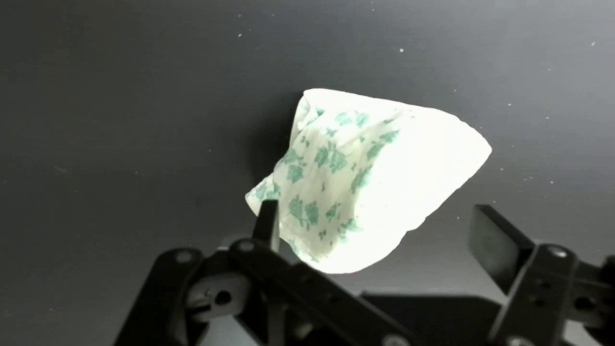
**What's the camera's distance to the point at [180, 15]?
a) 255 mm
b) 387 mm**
a)

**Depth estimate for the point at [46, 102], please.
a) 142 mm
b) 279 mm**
b)

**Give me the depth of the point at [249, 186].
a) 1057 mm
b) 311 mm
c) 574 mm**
b)

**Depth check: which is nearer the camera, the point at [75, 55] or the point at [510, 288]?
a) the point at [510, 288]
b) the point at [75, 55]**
a)

